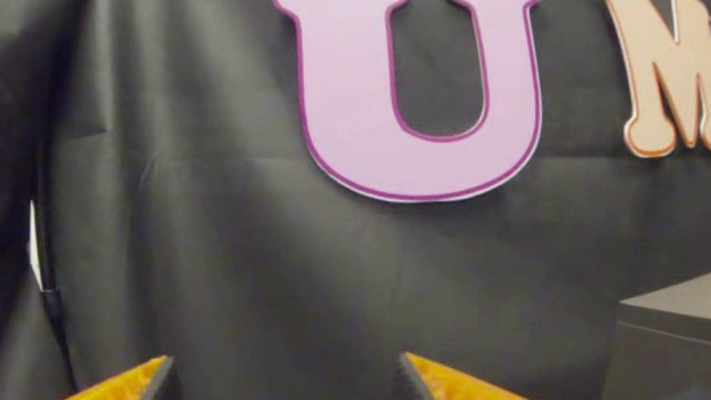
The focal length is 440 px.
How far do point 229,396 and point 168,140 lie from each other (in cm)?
34.4

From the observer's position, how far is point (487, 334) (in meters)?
0.460

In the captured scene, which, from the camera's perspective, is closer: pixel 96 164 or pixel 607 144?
pixel 96 164

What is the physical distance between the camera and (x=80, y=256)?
0.370m

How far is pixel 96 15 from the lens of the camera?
382 mm

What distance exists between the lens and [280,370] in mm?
449

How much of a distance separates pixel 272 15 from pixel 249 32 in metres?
0.035

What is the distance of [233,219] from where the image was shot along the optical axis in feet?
1.459

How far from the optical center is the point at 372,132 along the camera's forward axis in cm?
45.1

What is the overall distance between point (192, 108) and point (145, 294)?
0.234 metres

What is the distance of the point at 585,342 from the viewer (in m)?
0.468

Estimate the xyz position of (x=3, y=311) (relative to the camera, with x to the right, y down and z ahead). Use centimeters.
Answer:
(-31.7, 12.4, 29.2)

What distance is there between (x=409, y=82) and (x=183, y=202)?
0.283 metres

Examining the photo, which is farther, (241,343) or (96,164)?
(241,343)

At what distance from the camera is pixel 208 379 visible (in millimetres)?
438

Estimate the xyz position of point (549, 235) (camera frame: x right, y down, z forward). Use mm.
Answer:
(222, 47, 462)

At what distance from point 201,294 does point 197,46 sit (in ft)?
1.047

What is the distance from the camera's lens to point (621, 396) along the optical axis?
223mm

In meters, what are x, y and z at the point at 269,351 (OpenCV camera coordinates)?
(-0.090, 0.192, 0.448)

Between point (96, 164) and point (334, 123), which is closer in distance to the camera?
point (96, 164)

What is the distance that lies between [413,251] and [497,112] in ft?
0.635
